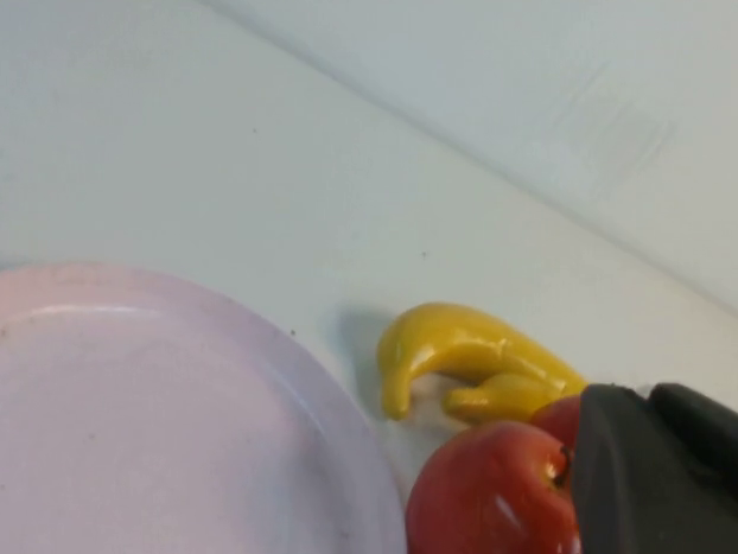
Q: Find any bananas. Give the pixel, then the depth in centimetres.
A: x=465, y=350, 38.7 centimetres
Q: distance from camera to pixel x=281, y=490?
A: 27.8 centimetres
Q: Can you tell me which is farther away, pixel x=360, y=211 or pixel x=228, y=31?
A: pixel x=228, y=31
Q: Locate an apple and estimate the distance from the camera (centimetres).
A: x=489, y=504, 25.3 centimetres
